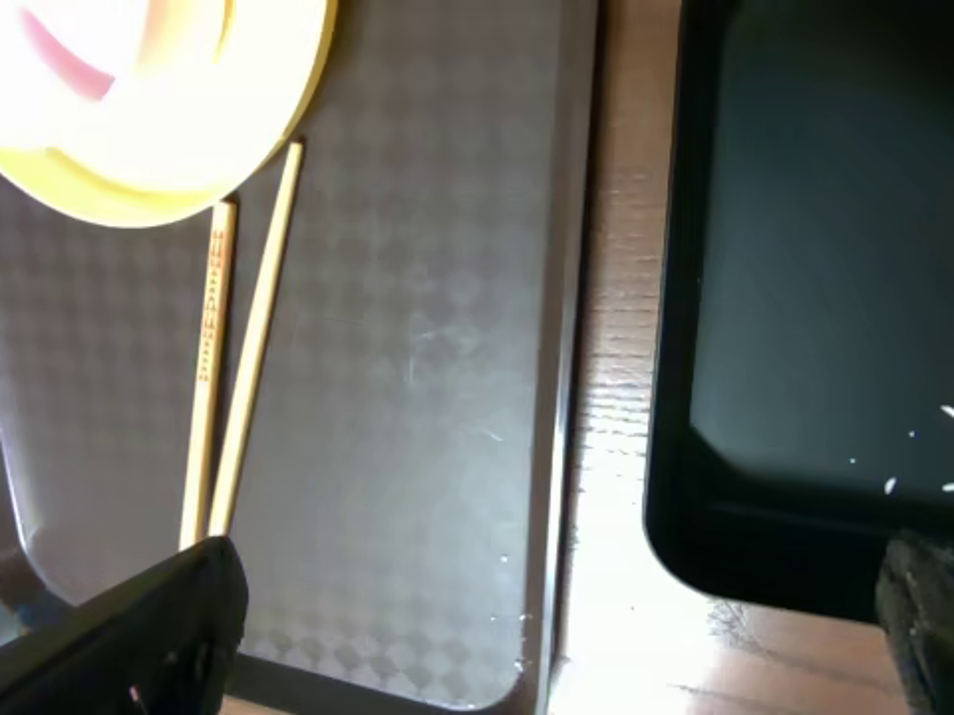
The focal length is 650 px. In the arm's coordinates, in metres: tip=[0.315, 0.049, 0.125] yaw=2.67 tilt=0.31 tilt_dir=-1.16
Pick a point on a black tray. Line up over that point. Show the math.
Black tray: at (893, 126)
Where the gripper would land: (645, 366)
Gap right in the picture ~ 0.069 m
Gap up in the picture ~ 0.078 m
Picture right, in the arm's axes = (cos(yaw), sin(yaw)) = (cos(2.67), sin(2.67)) = (-0.891, 0.454)
Picture up, in the arm's axes = (-sin(yaw), cos(yaw)) = (-0.454, -0.891)
Move = gap right * picture right + gap up * picture up = 0.069 * (-0.891, 0.454) + 0.078 * (-0.454, -0.891) = (-0.097, -0.038) m
Target = tip + move = (0.315, 0.049) + (-0.097, -0.038) = (0.218, 0.011) m
Length of the move = sqrt((-0.097)**2 + (-0.038)**2) = 0.104 m
Lined up before moving (within 0.02 m)? 0.104 >= 0.02, so no
